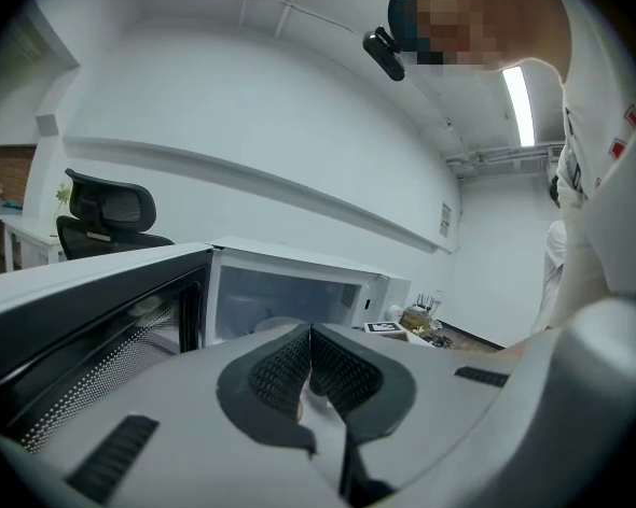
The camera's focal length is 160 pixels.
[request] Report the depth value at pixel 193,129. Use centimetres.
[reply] 78.2
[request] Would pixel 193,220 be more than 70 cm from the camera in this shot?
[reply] Yes
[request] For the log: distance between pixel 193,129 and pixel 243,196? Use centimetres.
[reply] 63.5
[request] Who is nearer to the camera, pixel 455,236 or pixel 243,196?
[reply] pixel 243,196
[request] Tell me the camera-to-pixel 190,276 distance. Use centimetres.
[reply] 14.8
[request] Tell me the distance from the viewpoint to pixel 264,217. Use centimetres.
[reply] 127.3
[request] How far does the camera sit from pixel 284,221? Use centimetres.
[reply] 135.1
